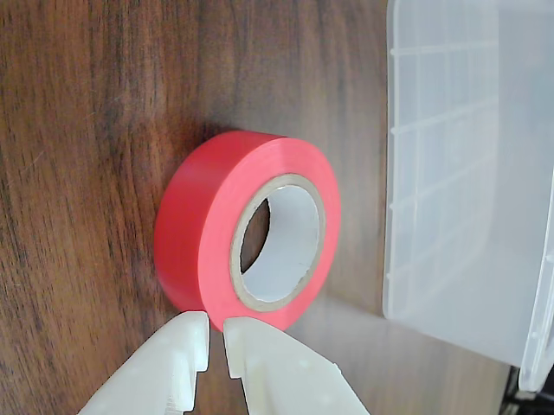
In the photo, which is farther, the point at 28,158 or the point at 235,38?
the point at 235,38

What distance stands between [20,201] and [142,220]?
39 millimetres

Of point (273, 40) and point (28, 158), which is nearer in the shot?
point (28, 158)

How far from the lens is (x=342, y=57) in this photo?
162 mm

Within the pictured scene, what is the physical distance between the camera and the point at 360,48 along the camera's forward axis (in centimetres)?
17.0

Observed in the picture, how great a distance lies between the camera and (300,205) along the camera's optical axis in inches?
5.37

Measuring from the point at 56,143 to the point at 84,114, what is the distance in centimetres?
1.1

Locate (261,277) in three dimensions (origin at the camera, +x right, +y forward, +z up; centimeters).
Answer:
(-0.3, 14.1, -2.9)

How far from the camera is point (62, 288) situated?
100mm

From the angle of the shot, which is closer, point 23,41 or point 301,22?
point 23,41

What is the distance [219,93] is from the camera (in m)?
0.123

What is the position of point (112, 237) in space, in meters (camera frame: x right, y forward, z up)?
(-0.046, 0.109, -0.012)

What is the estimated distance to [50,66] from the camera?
0.083 m

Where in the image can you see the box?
[467, 173]

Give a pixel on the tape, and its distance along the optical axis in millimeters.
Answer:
(203, 234), 104 millimeters

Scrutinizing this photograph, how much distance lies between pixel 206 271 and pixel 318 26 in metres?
0.104

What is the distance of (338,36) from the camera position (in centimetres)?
15.7

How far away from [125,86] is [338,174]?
0.358ft

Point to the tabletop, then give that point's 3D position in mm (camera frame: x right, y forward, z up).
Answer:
[79, 173], at (-51, 97, 6)

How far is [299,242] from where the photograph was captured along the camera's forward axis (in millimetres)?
143
